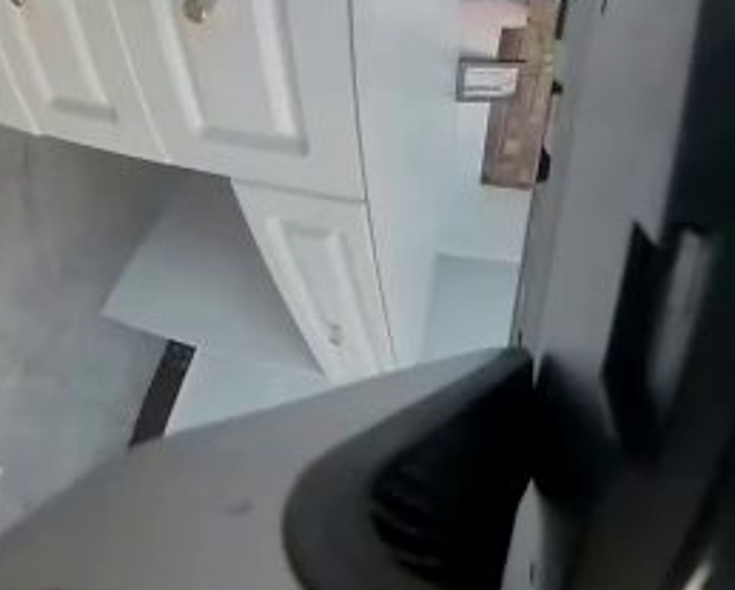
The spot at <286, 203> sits 449 millimetres from the camera.
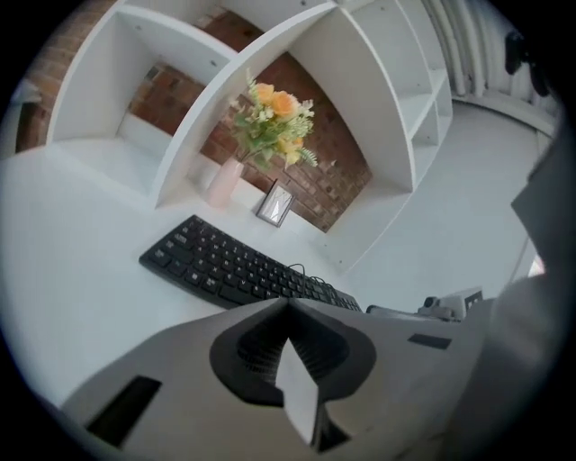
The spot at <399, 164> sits 399 millimetres from the camera.
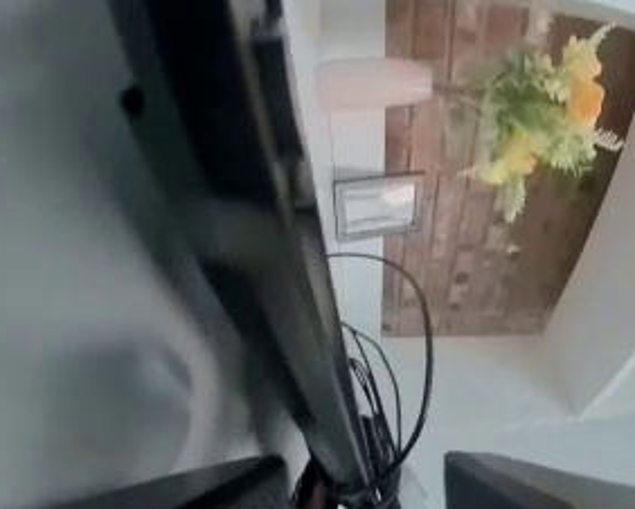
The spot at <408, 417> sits 599 millimetres from the camera.
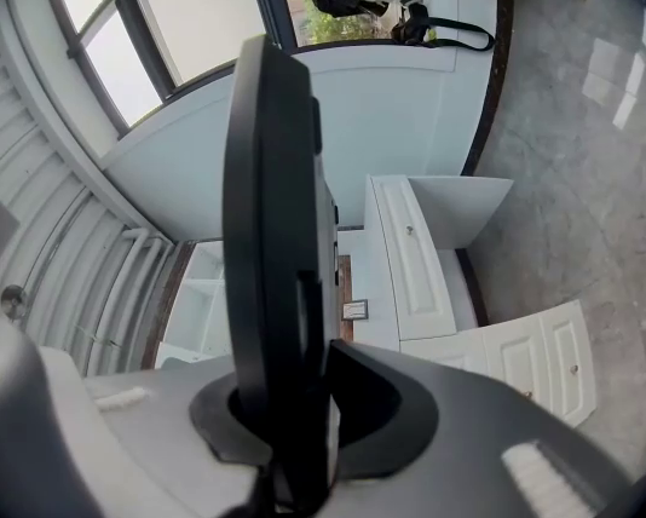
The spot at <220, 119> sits 700 millimetres from the camera.
